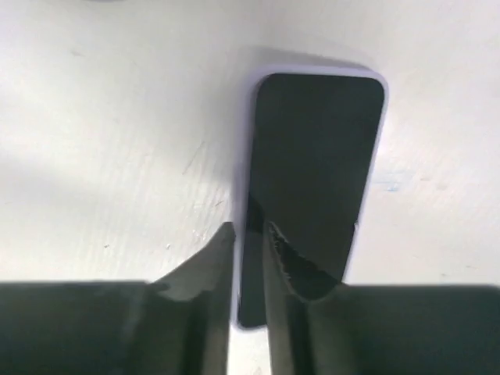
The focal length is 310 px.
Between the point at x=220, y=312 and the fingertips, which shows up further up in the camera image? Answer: the fingertips
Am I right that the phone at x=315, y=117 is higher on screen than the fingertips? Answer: yes
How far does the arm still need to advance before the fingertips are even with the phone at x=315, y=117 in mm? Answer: 47 mm
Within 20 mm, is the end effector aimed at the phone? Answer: no
